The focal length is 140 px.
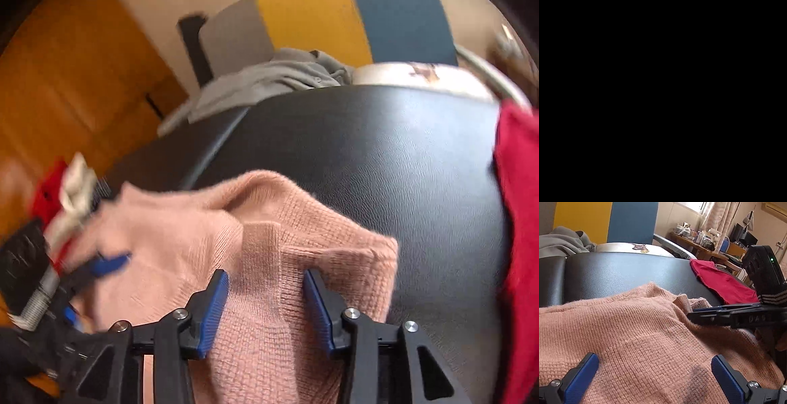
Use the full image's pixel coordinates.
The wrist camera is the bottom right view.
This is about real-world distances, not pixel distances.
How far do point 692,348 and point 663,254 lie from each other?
0.78 m

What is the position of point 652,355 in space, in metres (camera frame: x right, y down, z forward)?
(-0.009, 0.047, 0.114)

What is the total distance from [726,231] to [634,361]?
1885 millimetres

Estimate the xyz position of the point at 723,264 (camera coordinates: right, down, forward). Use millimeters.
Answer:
(745, -477, 1506)

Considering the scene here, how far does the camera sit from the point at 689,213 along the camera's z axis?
1.37 metres

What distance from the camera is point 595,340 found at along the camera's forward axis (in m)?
0.11

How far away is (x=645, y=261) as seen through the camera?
16.36 inches

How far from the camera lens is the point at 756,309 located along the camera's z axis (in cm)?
12.1

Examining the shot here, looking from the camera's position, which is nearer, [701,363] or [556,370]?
[556,370]

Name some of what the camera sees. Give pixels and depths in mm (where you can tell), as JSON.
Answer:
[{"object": "black padded table", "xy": [616, 275], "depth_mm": 291}, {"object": "grey garment", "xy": [543, 244]}, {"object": "red garment", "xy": [721, 284], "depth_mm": 469}, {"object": "pink knitted sweater", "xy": [633, 358], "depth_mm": 106}, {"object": "chair", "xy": [602, 211], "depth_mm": 677}]

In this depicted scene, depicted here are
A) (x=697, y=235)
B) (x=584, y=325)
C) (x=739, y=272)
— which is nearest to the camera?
(x=584, y=325)

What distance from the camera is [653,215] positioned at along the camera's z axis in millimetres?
922

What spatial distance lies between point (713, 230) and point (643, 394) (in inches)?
67.77

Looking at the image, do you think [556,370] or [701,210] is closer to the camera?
[556,370]

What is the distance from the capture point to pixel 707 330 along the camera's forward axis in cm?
17.6

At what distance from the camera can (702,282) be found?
16.53 inches

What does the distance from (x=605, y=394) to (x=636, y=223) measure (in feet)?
3.43

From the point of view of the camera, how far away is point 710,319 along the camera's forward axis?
16.5 centimetres
